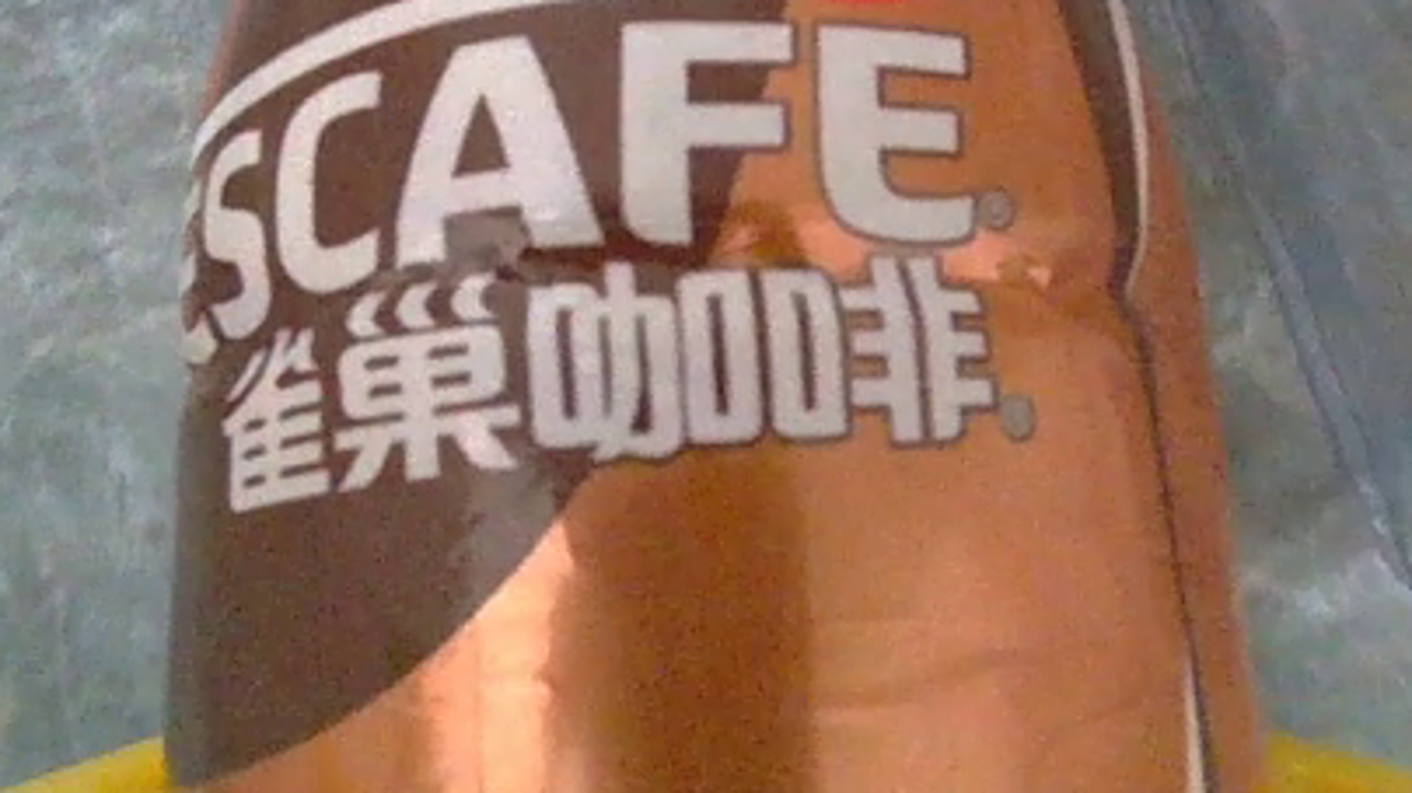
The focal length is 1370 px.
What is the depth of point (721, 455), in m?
0.061
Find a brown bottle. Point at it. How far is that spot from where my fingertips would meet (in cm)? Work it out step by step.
Where the fingertips would meet: pixel (771, 785), depth ≈ 9.3 cm
Brown bottle: pixel (707, 682), depth ≈ 5.9 cm
Ahead = object depth - fingertip depth = 5.9 - 9.3 = -3.4 cm
Right of the fingertips ≈ -0.3 cm
Down from the fingertips ≈ -1.7 cm
Total distance = sqrt(ahead^2 + right^2 + down^2) = sqrt((-3.4)^2 + (-0.3)^2 + (-1.7)^2) = 3.8 cm
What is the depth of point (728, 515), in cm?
6.1
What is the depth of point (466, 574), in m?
0.060
